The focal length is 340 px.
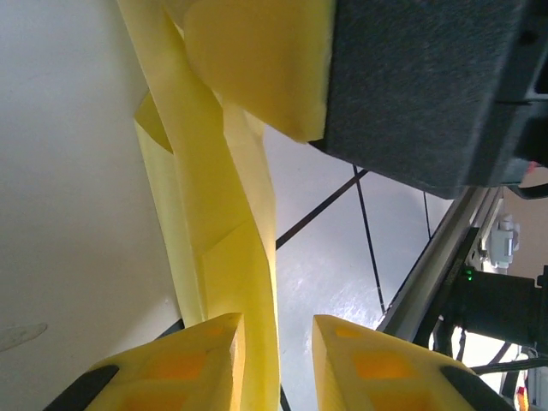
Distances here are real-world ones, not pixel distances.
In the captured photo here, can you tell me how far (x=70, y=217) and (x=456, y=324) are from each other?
1.128ft

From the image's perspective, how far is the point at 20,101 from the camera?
7.7cm

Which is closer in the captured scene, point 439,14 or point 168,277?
point 439,14

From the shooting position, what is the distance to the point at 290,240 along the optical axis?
0.500 ft

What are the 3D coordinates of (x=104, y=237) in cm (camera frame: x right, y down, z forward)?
(-4.6, 0.8, 9.2)

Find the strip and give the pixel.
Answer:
[222,214]

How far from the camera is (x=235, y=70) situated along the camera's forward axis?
0.231 feet

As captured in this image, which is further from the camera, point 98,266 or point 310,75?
point 98,266

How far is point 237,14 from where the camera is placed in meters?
0.064

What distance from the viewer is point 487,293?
0.310 meters

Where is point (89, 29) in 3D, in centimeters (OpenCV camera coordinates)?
(-4.8, -4.6, 8.7)

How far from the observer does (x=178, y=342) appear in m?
0.073

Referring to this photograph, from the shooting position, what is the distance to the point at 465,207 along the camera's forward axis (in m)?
0.385

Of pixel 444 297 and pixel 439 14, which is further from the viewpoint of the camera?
pixel 444 297

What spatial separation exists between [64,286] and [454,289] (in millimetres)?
338

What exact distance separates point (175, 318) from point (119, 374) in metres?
0.049

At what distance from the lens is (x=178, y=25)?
94 millimetres

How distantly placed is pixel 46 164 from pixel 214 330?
0.057 m
